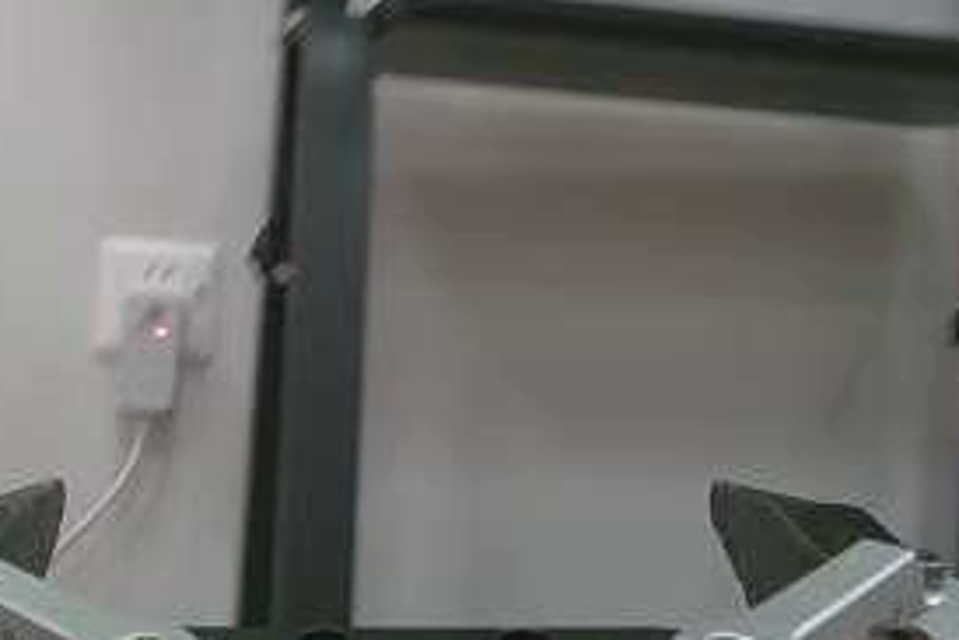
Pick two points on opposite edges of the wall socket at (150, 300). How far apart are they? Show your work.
Physical size ~ 8.5 cm
Edges: (96, 300), (215, 300)
Size in the image = 215 - 96 = 119 px
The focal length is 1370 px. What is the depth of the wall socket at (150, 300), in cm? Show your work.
Depth = focal length * physical size / size in the image = 1370 * 8.5 / 119 = 97.9 cm
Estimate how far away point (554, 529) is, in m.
1.024
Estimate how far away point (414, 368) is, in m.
1.013
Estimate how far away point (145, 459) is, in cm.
99.1
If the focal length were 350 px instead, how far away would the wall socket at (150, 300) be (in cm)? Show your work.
Depth = focal length * physical size / size in the image = 350 * 8.5 / 119 = 25.0 cm
